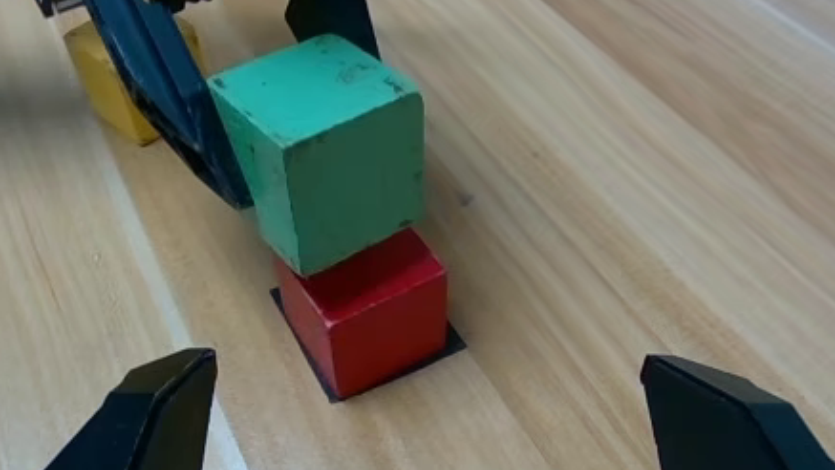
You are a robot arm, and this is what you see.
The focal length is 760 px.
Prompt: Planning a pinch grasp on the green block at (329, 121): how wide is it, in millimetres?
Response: about 48 mm

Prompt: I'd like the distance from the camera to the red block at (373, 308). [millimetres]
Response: about 213 mm

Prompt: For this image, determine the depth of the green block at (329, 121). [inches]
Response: about 6.9 in

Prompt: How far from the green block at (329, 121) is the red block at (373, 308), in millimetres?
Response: about 58 mm

